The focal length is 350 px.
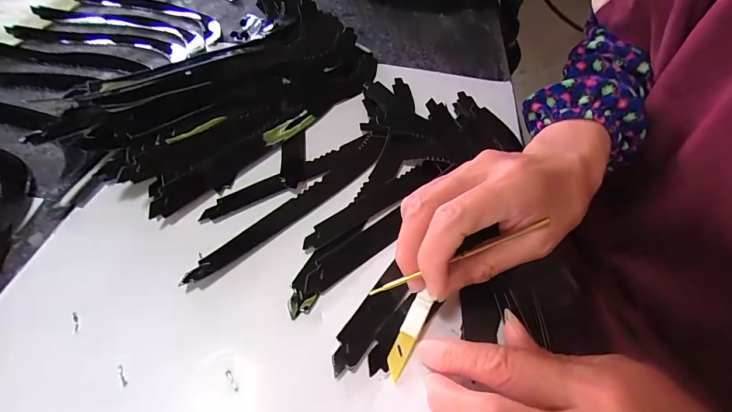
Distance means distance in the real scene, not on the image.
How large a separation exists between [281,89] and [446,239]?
0.194 m

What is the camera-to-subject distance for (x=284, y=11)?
336mm

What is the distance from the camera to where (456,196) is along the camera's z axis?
18.0 cm

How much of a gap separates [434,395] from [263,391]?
86mm

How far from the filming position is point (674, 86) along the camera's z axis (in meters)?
0.229

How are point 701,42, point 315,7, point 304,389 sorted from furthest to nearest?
point 315,7, point 701,42, point 304,389

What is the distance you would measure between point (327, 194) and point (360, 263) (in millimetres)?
59

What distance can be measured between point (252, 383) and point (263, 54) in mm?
244

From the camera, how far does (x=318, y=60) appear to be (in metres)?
0.315

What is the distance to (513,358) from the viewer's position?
6.10 inches

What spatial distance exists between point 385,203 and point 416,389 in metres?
0.118

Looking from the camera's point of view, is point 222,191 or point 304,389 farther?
point 222,191

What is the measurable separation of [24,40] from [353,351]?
0.462m

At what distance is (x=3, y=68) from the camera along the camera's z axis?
1.128 feet

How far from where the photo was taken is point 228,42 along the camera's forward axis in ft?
1.229

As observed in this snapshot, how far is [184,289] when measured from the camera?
210 millimetres

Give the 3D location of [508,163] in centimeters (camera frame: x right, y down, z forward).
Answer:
(7.4, -2.2, 18.2)

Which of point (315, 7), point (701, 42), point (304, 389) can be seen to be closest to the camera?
point (304, 389)

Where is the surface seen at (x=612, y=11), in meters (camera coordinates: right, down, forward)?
(0.199, -0.156, 0.278)

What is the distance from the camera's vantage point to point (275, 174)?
0.265 meters

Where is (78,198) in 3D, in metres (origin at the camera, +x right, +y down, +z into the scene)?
(-0.195, -0.005, 0.246)

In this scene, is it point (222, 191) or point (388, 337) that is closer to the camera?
point (388, 337)

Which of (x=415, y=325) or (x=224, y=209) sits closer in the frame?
(x=415, y=325)
